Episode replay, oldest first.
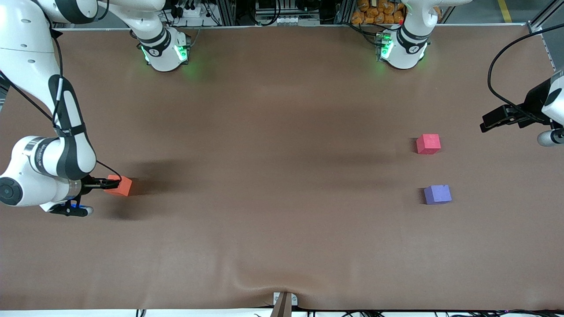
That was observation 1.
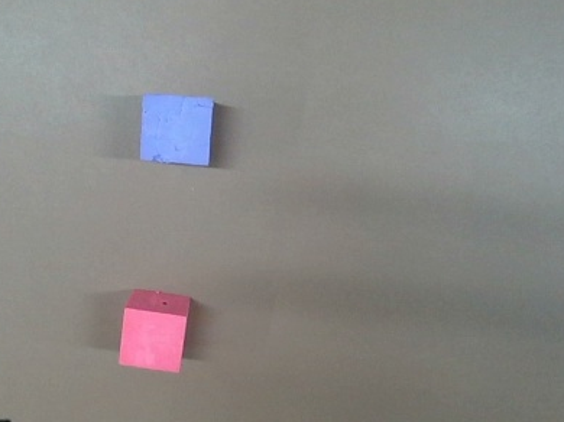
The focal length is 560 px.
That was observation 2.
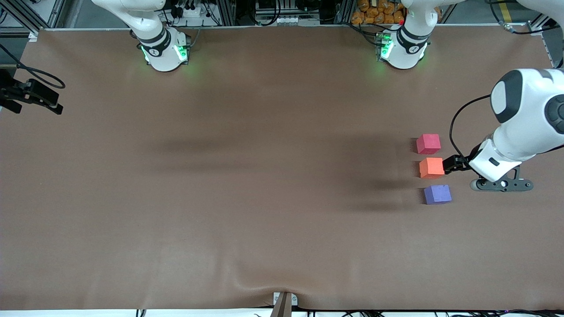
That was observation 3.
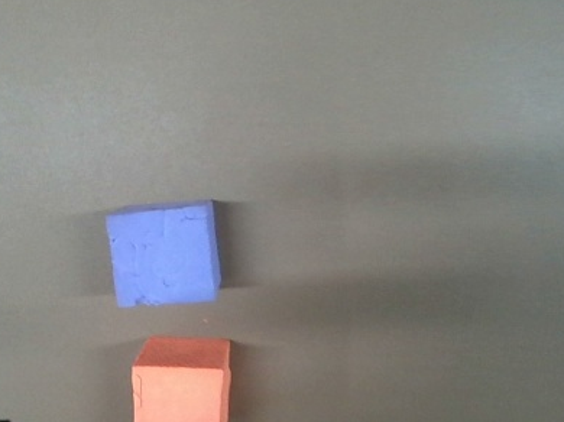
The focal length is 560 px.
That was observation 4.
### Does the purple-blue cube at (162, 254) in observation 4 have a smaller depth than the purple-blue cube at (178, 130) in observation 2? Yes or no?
yes

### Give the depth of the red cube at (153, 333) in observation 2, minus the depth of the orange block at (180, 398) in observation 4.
0.176 metres

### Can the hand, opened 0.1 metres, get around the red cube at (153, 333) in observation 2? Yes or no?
yes

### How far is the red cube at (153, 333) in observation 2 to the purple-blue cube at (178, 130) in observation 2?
about 0.193 metres

